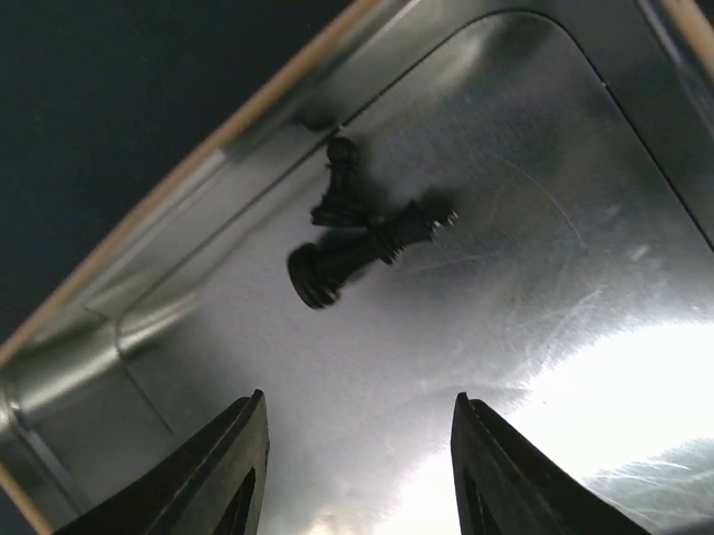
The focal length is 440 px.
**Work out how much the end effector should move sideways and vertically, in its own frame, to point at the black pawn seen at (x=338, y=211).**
Left 7 millimeters, up 32 millimeters

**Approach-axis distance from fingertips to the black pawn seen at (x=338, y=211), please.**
48 millimeters

